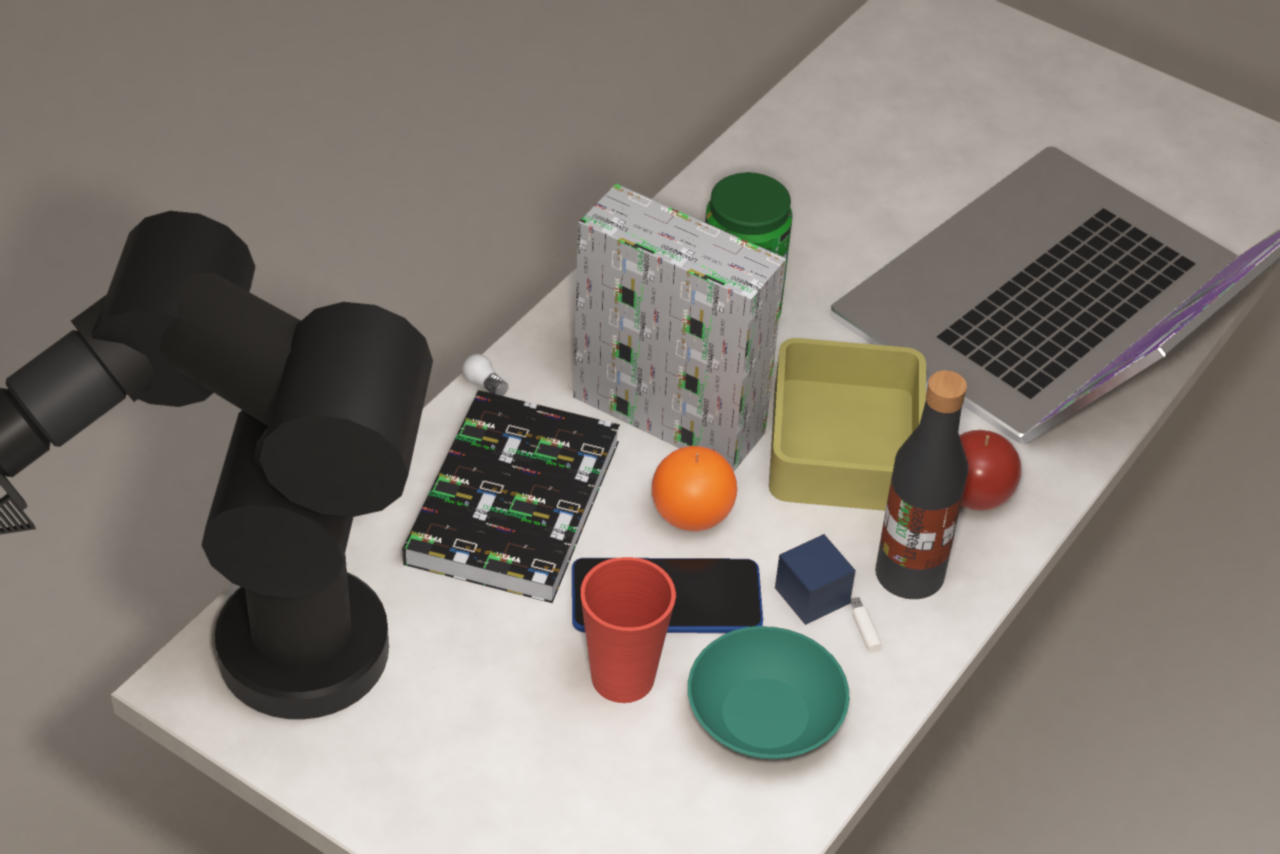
In the actual world, the bin seen at (x=842, y=420) is how far from the bowl seen at (x=768, y=692)? -> 32 cm
In the actual world, the plug seen at (x=865, y=626) is how far from the box seen at (x=675, y=325)? -> 30 cm
In the actual world, pixel (x=745, y=223) is how far from pixel (x=870, y=347)? -> 16 cm
